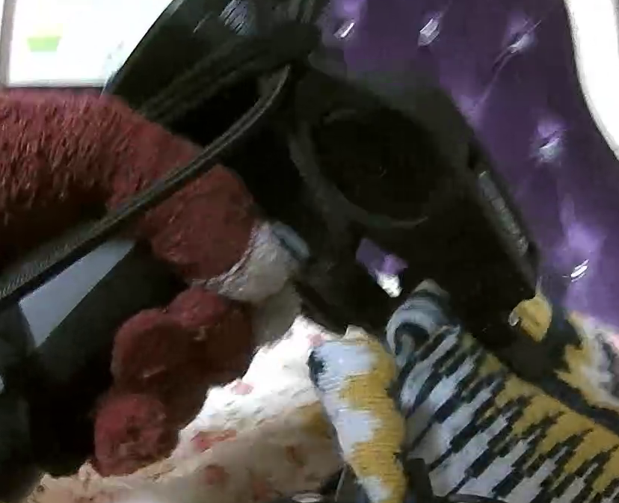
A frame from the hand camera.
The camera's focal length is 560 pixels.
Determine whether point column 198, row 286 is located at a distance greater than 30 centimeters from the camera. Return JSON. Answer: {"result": false}
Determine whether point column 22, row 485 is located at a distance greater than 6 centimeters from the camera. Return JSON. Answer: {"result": true}
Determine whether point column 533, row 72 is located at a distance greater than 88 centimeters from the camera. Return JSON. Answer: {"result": false}
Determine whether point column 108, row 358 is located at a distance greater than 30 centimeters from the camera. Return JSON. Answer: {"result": false}
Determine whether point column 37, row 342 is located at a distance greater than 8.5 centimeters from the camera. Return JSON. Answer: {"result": true}
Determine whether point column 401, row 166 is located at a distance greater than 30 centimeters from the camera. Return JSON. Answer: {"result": false}
